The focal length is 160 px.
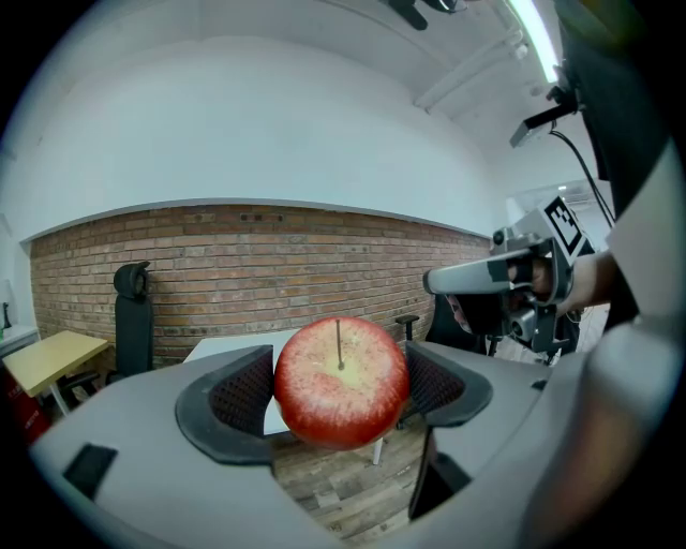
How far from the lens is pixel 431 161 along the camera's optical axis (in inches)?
45.46

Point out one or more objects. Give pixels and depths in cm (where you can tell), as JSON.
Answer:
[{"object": "brick wall", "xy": [269, 257], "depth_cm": 79.7}, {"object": "red apple", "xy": [340, 379]}]

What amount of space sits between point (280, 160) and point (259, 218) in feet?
1.009

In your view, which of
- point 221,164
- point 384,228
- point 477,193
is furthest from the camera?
point 477,193

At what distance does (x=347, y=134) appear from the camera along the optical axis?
0.800 meters

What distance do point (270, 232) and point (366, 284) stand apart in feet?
2.146

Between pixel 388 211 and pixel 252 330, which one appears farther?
pixel 388 211

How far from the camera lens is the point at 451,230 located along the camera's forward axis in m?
1.512

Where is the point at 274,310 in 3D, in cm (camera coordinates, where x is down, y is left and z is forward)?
(19.9, 34.8, 80.9)

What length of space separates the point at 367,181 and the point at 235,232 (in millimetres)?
777

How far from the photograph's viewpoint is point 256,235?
0.764 m

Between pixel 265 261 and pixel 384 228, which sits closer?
pixel 265 261

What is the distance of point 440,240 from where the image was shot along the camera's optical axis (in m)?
1.405

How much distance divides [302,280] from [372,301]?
1.604 feet

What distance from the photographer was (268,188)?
2.135 ft

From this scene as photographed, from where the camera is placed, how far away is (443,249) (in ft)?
4.696

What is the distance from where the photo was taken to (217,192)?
0.556m

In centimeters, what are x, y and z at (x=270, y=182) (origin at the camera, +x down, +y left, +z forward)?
(-41.5, 32.1, 65.3)
